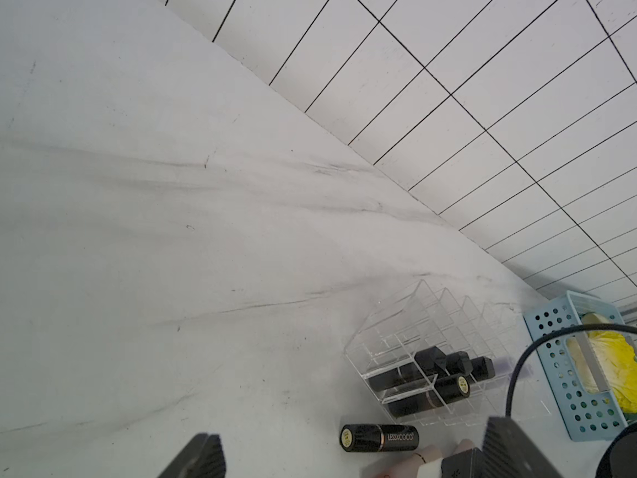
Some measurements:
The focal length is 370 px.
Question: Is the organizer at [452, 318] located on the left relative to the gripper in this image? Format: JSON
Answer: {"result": false}

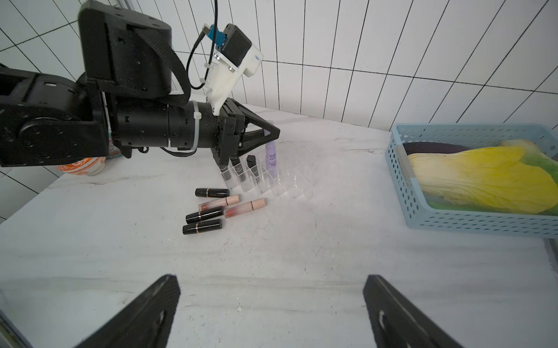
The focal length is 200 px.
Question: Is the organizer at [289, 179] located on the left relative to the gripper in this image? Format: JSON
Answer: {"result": false}

